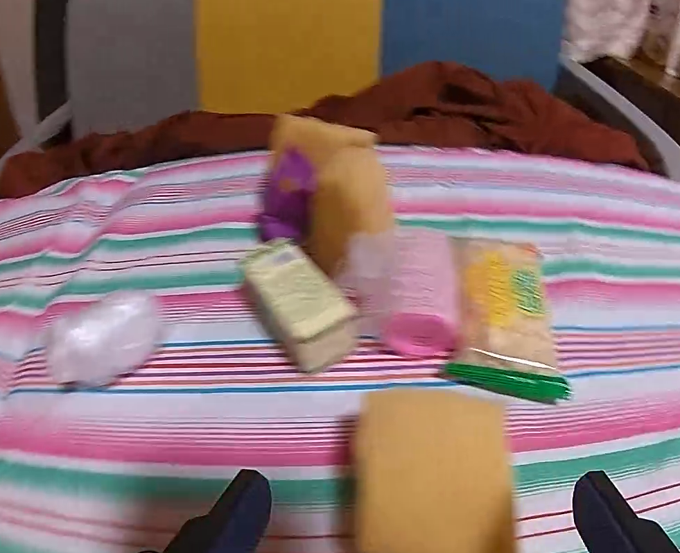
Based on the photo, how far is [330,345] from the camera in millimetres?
193

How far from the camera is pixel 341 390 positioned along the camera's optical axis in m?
0.19

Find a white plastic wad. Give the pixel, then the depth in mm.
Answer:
(101, 338), 188 mm

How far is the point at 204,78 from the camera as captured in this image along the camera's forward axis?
2.640ft

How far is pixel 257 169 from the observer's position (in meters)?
0.36

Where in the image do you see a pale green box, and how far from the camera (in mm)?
[302,304], 195 mm

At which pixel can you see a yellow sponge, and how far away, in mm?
(434, 488), 123 mm

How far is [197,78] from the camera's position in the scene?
80.5 cm

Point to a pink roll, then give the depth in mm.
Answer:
[416,293], 195 mm

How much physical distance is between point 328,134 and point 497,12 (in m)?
0.68

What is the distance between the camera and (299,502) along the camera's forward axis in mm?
154

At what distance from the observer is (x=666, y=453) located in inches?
5.76

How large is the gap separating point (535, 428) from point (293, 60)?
81.3 centimetres

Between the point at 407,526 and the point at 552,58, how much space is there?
3.015 feet

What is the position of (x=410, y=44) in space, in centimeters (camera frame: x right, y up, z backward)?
(11.4, 46.3, -74.6)

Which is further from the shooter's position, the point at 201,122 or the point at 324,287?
the point at 201,122

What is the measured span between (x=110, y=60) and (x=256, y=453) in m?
0.98

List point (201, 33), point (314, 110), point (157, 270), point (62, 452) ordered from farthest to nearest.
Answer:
1. point (201, 33)
2. point (314, 110)
3. point (157, 270)
4. point (62, 452)

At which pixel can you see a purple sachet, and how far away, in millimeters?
[285,196], 255 millimeters

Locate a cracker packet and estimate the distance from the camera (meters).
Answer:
[507,314], 0.196 meters

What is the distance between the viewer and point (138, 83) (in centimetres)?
81.0

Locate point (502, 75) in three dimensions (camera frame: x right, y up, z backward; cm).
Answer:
(30.4, 42.7, -76.3)

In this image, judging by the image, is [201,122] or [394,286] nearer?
[394,286]
